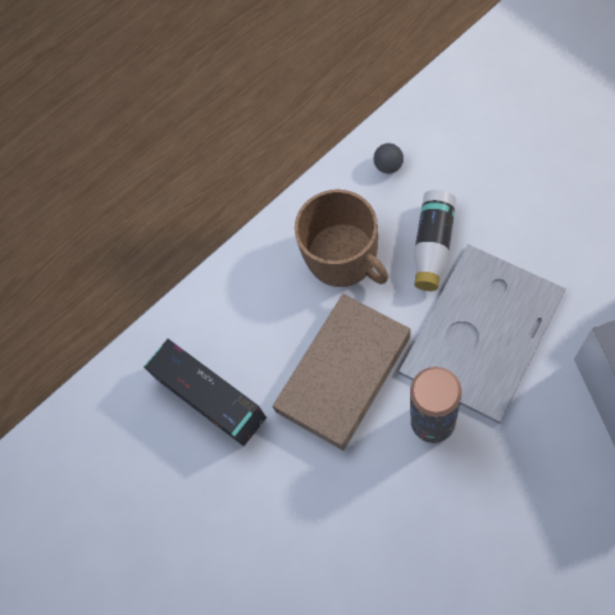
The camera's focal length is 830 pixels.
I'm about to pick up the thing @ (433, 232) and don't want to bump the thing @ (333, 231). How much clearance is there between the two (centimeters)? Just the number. 3.4
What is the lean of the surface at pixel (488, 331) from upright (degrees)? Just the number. 90
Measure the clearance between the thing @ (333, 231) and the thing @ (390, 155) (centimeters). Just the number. 7.5
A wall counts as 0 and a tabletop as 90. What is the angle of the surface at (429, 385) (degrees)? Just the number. 90
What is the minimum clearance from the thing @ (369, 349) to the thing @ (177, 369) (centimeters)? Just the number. 1.2
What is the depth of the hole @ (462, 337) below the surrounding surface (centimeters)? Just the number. 0.4
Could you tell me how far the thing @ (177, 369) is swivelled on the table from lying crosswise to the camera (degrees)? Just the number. 38
